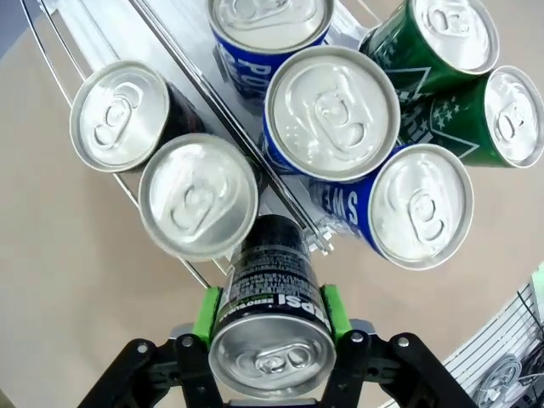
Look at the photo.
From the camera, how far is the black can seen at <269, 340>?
103 mm

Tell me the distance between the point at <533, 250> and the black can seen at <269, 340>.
370 mm

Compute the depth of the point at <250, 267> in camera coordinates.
135 mm

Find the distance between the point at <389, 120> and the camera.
109 mm

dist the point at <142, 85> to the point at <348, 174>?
96 mm

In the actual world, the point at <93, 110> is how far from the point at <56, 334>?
286 mm

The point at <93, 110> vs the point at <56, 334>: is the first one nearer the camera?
yep

